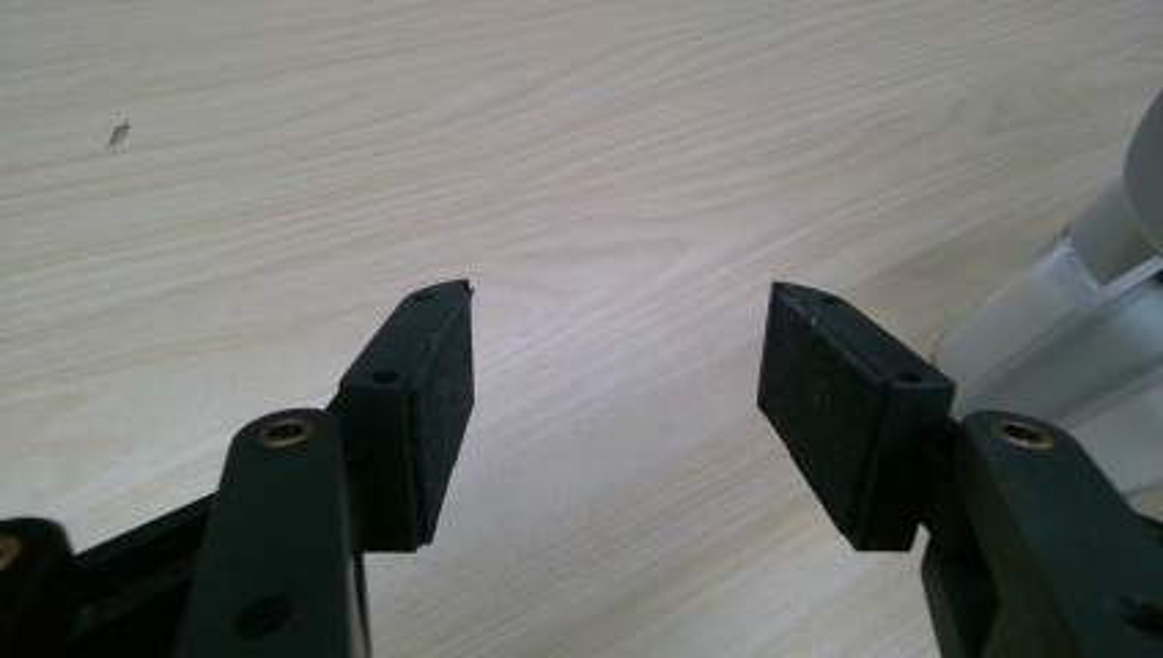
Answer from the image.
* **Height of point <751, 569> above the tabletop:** 0.0 cm
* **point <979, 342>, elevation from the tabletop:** 2.8 cm
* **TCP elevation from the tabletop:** 8.5 cm
